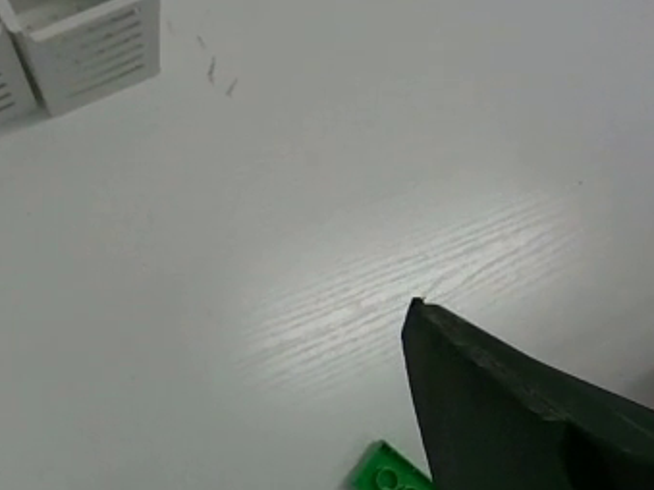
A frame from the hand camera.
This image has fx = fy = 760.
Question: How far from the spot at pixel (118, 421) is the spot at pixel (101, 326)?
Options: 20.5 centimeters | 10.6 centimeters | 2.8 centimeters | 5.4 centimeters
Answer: 5.4 centimeters

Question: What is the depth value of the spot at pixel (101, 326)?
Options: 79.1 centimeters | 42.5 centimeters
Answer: 42.5 centimeters

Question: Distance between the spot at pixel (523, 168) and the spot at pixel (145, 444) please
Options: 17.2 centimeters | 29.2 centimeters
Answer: 29.2 centimeters

